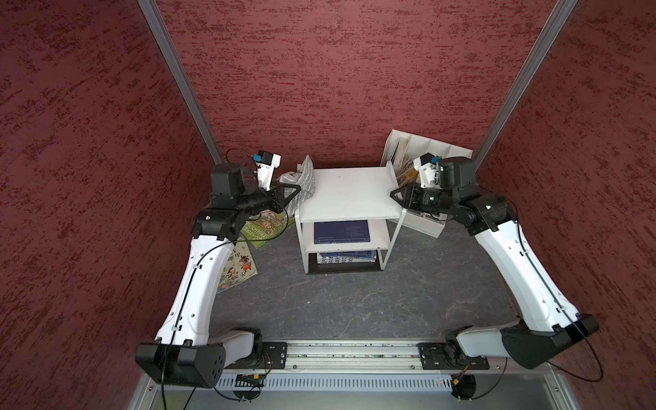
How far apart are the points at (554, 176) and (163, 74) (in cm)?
128.4
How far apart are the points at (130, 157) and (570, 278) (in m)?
1.283
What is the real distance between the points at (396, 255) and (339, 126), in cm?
57.5
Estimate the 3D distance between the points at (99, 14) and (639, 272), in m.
1.372
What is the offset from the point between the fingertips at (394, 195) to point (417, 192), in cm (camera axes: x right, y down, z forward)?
3.2, -0.3, -10.0
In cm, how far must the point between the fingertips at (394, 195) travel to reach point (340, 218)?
17.0
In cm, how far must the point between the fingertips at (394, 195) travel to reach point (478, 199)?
24.9
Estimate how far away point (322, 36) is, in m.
0.781
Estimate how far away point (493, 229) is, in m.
0.443
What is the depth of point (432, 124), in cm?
103.6
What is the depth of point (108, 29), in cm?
61.0
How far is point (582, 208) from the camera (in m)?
0.677
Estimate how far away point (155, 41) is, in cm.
76.6
